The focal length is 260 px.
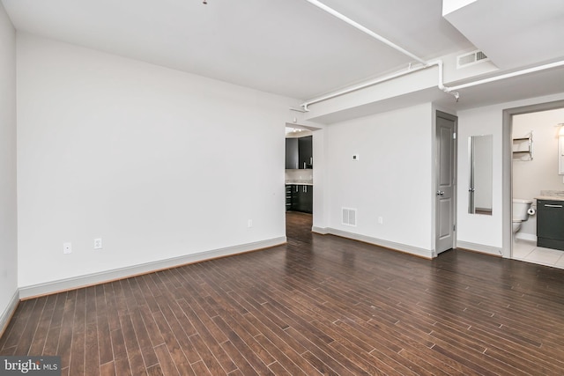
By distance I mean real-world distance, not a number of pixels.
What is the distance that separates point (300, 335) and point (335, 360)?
36 cm

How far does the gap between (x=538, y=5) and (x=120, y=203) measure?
4.23 metres

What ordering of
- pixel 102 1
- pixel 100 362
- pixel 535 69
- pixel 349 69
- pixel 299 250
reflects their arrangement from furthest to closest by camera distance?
1. pixel 299 250
2. pixel 349 69
3. pixel 535 69
4. pixel 102 1
5. pixel 100 362

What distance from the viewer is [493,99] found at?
3.85 m

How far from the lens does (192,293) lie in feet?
9.37

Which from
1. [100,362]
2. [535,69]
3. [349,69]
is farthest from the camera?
[349,69]

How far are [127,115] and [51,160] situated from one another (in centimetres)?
93

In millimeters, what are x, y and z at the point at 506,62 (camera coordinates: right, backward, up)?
(2232, -2635, 1254)

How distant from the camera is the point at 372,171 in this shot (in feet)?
16.0

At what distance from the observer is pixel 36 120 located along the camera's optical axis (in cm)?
274

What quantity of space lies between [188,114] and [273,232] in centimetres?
244

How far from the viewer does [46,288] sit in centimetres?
280

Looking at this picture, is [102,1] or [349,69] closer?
[102,1]

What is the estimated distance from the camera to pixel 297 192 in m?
8.56

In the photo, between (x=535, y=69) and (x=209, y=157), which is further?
(x=209, y=157)

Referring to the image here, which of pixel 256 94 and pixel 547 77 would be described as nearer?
pixel 547 77

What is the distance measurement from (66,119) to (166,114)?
107 cm

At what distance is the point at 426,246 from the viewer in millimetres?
4105

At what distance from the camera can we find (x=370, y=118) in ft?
16.0

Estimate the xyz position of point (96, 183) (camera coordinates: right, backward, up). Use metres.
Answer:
(-2.16, -3.08, 0.05)

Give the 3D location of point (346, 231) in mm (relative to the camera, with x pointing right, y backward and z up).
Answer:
(1306, -5340, -871)

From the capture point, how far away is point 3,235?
2248 mm

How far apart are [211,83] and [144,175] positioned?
1694 mm
